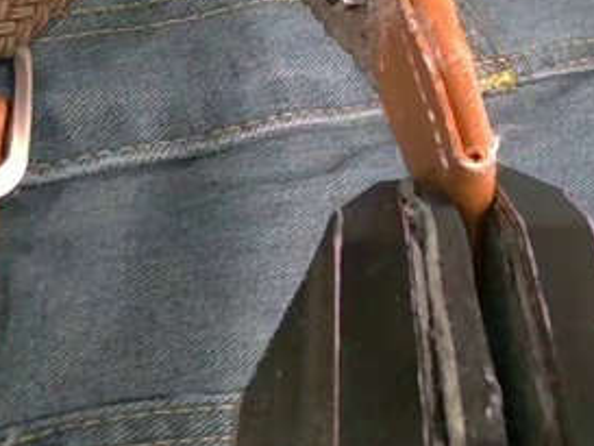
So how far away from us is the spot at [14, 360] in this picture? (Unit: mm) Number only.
177
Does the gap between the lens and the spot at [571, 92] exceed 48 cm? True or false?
False.
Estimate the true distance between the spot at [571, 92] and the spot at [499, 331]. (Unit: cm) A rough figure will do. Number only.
17
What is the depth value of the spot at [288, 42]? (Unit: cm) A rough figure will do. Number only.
21
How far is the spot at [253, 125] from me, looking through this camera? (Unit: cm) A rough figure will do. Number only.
20
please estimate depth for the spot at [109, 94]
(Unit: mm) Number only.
198
